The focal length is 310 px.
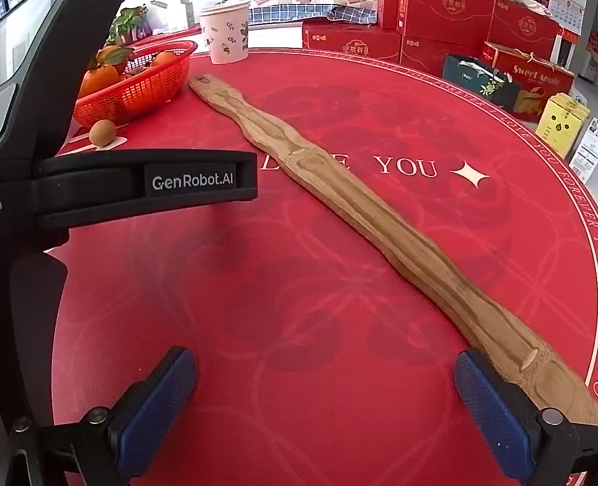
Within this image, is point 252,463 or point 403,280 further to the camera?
point 403,280

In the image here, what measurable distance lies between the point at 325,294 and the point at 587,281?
15.3 cm

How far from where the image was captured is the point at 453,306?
11.4 centimetres

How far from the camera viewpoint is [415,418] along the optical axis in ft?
0.306

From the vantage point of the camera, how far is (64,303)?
13.4 centimetres

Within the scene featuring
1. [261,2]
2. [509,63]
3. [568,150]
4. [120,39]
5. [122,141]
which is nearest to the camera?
[122,141]

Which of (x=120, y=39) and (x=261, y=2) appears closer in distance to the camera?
(x=261, y=2)

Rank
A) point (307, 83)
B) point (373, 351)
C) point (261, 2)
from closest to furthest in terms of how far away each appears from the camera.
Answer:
1. point (373, 351)
2. point (307, 83)
3. point (261, 2)

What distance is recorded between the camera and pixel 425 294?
126 mm

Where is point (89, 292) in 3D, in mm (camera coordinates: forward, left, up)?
(138, 113, -24)

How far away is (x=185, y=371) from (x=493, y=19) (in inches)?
61.14

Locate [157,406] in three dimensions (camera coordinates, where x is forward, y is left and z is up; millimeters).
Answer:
(78, 44, -48)

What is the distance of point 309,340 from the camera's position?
11.7 cm

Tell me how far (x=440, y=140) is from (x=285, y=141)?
0.116m

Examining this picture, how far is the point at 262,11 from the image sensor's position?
1.168m

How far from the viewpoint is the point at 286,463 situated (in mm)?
87

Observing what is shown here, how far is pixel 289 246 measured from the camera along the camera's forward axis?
149mm

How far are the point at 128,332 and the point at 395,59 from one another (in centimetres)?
140.3

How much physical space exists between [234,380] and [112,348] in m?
0.062

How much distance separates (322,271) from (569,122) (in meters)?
1.262

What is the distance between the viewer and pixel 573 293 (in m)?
0.117

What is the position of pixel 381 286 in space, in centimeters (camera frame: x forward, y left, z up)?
(13.1, -3.6, -1.9)

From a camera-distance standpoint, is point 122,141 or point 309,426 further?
point 122,141
